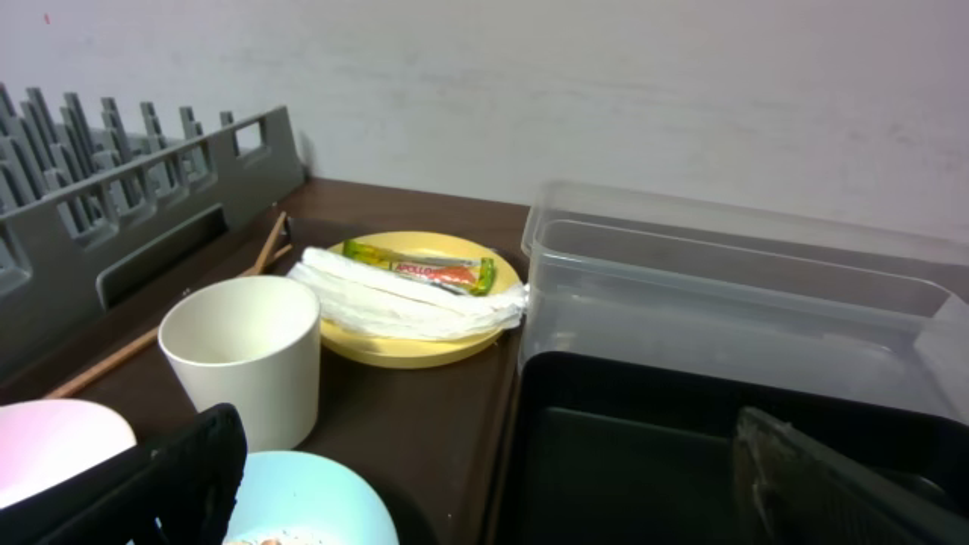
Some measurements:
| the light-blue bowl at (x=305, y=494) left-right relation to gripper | Left. |
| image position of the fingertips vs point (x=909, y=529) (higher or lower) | Higher. |
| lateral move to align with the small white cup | 14.2cm left. |
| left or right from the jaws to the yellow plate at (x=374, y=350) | Left. |
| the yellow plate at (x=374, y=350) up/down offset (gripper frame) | 13.1cm down. |
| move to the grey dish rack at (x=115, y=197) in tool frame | 29.6cm left, then 3.8cm down, then 30.7cm forward. |
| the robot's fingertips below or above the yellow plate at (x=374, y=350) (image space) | Below. |
